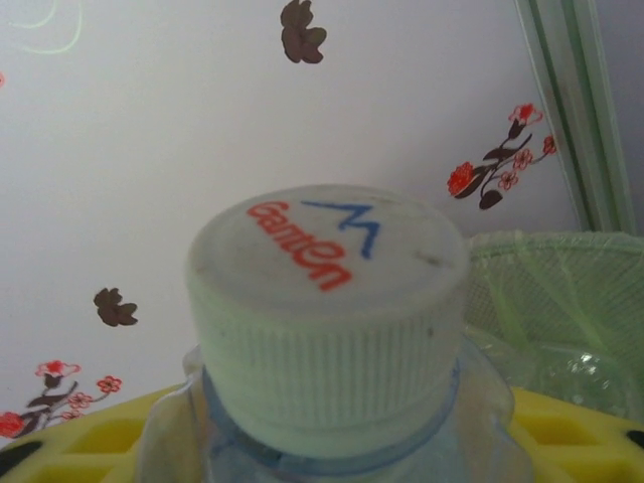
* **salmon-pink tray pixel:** not visible
